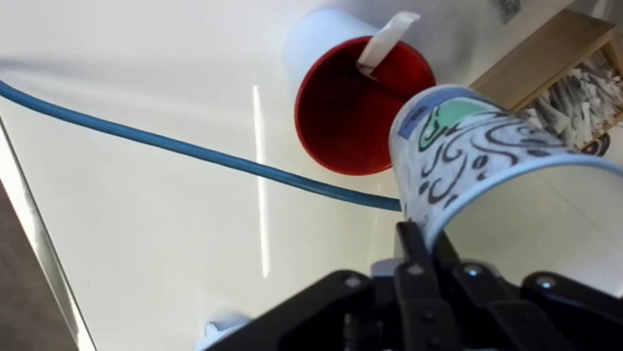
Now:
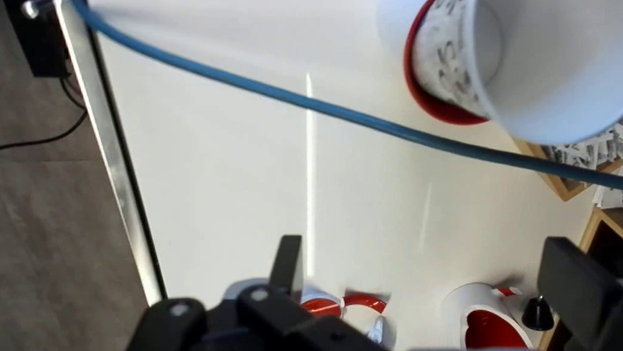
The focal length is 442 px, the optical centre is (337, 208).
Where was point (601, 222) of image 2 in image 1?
hidden
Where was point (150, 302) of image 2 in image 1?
[78, 340]
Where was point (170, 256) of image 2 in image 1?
[93, 297]
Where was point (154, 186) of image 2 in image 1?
[68, 230]
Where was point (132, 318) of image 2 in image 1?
hidden
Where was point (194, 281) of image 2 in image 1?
[121, 318]
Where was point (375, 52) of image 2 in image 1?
[286, 93]
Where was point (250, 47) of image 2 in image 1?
[157, 93]
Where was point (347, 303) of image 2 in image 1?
hidden
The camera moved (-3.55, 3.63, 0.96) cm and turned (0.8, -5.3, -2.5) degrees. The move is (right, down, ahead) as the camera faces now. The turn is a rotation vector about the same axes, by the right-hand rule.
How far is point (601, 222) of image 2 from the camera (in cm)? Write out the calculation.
In image 1: hidden, so can't triangulate
Depth ≈ 47.6 cm
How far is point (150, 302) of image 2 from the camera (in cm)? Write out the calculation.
In image 1: (78, 340)
Lens distortion: small
With the camera's turn undone = (78, 340) rotated by (-0.8, 5.3, 2.5) degrees = (124, 330)
Disparity in y = 330 − 302 = 28 px
Pixels from centre = 330 − 208 = 122 px
Depth = (focal length × move down − pixels from centre × move ahead) ÷ disparity = (442 × 3.63 − 122 × 0.96) ÷ 28 = (1604.46 − 117.12) ÷ 28 = 1487.34 ÷ 28 = 53.1 cm
